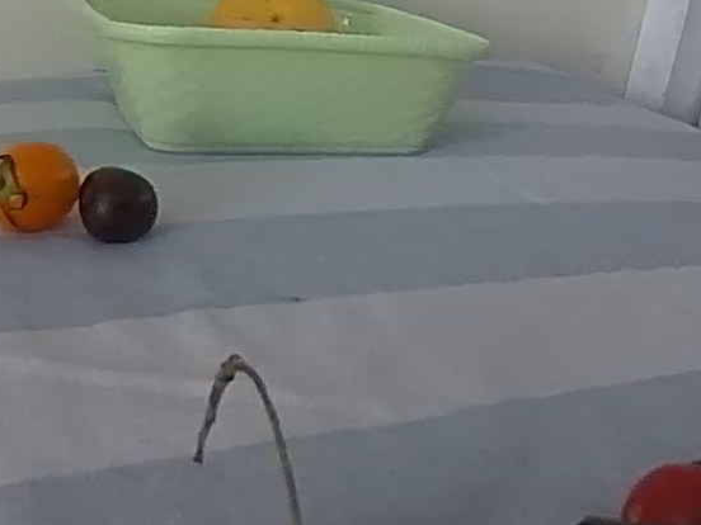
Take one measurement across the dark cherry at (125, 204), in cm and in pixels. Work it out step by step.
Physical size ≈ 2.5 cm
Edge pixels: (79, 204), (158, 204)
Apparent size = 158 - 79 = 79 px
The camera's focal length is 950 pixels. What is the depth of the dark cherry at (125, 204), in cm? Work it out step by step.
Depth = focal length × physical size / apparent size = 950 × 2.5 / 79 = 30.1 cm
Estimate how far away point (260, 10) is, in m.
0.450
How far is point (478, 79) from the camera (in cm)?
58.3
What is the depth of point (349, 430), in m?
0.227
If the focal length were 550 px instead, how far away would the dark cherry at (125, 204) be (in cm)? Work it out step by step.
Depth = focal length × physical size / apparent size = 550 × 2.5 / 79 = 17.4 cm
